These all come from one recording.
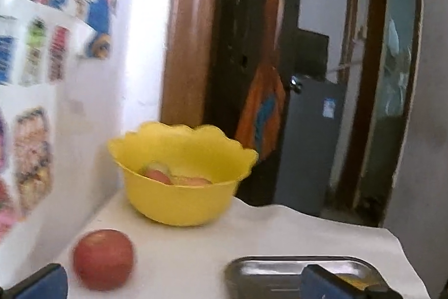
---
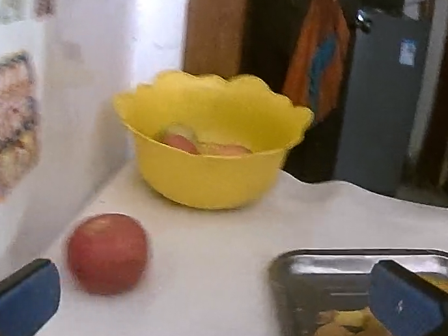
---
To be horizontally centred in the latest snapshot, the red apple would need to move right.
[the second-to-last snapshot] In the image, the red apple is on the left.
